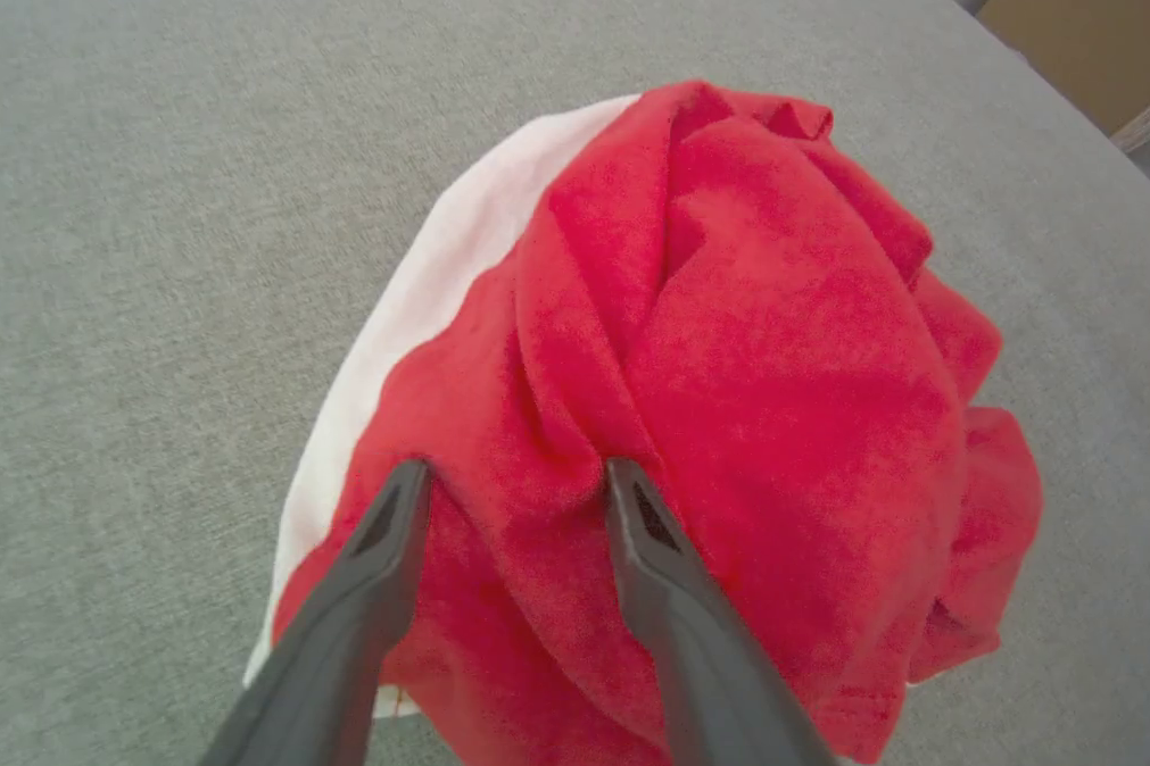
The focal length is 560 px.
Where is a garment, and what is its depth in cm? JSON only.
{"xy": [665, 305], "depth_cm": 10.7}
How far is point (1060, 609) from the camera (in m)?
0.191
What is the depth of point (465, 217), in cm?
16.0
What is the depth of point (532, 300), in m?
0.110
